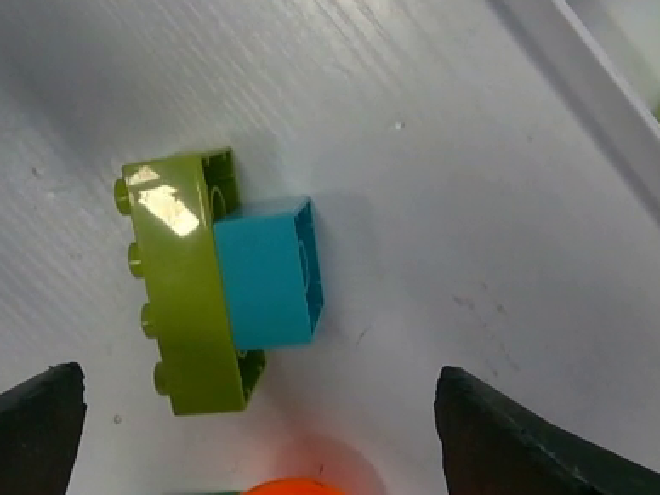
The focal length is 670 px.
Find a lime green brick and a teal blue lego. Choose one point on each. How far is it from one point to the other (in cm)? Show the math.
Lime green brick: pixel (174, 198), depth: about 15.4 cm
Teal blue lego: pixel (264, 242), depth: about 15.4 cm
Offset in the image plane: about 2.3 cm
Depth offset = 15.4 - 15.4 = 0.0 cm
Total distance = sqrt(offset in the image plane^2 + depth offset^2) = sqrt(2.3^2 + 0.0^2) = 2.3 cm
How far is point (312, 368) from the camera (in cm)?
19.4
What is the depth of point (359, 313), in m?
0.187
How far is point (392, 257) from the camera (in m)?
0.181
